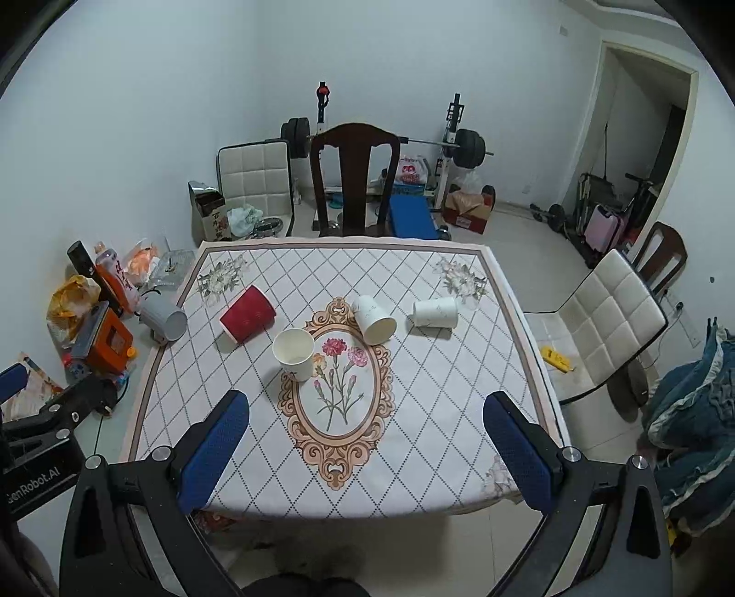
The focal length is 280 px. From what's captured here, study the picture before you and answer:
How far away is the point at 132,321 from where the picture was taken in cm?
59.0

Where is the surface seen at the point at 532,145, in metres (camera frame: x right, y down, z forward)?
(1.647, -1.638, 2.071)

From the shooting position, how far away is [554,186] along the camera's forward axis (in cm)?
239.7

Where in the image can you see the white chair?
(611,321)

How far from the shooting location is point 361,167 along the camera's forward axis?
4.072 feet

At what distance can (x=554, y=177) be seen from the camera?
2306 mm

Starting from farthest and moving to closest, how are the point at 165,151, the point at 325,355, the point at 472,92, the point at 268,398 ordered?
the point at 472,92 → the point at 165,151 → the point at 325,355 → the point at 268,398

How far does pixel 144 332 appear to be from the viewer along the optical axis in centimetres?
57.4

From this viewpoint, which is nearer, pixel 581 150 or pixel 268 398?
pixel 268 398

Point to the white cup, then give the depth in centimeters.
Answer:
(374, 319), 55.0 centimeters

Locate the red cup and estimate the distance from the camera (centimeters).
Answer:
(247, 314), 54.8 centimeters

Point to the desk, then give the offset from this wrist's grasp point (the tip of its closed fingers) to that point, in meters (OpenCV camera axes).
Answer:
(440,477), offset (0.130, 0.251, 0.288)

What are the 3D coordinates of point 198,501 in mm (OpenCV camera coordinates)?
(-56, 63, 66)

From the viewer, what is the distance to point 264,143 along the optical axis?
48.40 inches

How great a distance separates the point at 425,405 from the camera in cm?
50.8

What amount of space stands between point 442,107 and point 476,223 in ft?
3.536

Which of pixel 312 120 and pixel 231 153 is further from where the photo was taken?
pixel 312 120

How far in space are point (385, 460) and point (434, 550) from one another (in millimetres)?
842

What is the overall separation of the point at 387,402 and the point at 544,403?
0.352 meters

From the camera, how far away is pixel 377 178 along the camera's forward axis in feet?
7.670

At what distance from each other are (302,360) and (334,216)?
1.998 metres
